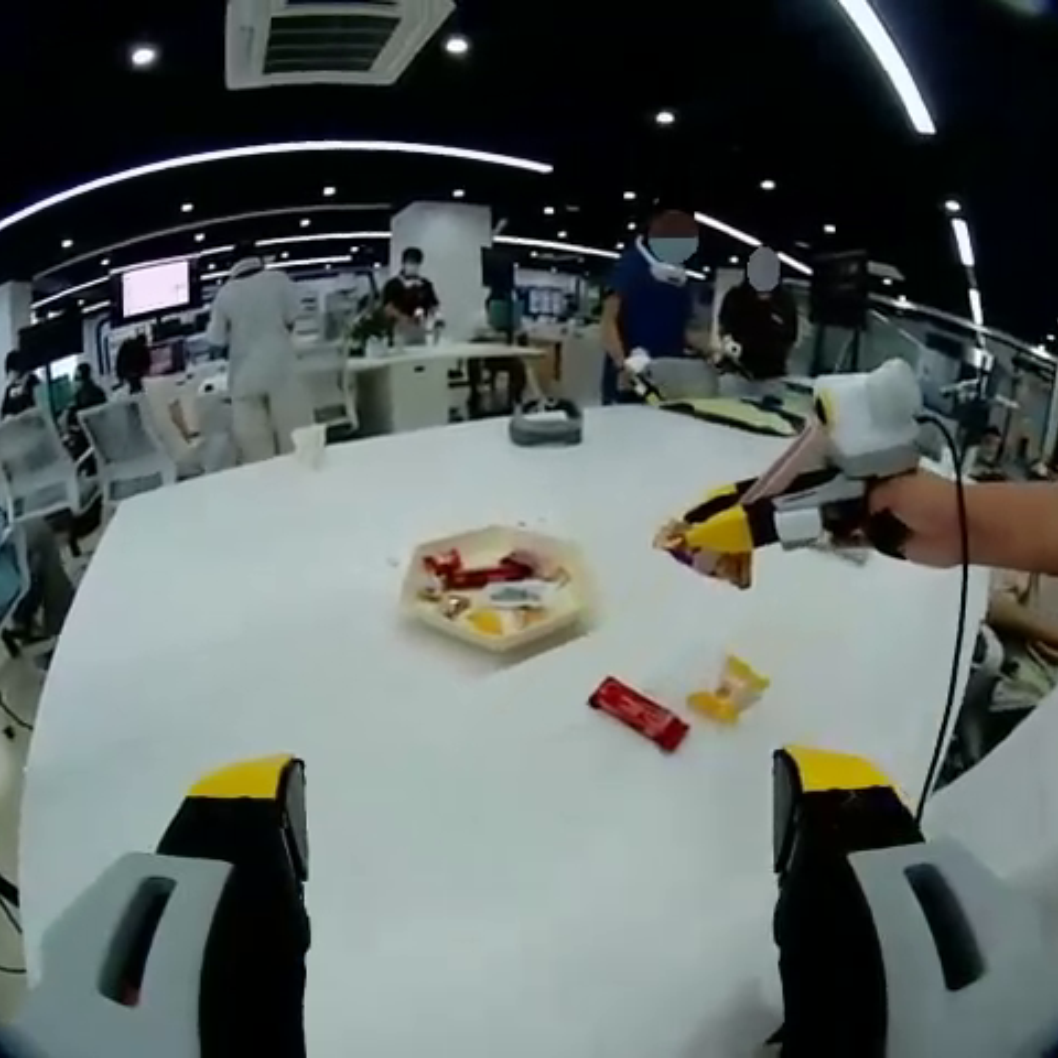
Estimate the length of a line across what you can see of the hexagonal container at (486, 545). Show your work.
Real size: about 20.1 cm
Opposite edges: (402, 588), (591, 588)
Size in pixels = 591 - 402 = 189 px
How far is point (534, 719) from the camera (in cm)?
35.7
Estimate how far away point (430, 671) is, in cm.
40.1
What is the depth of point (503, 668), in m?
0.410
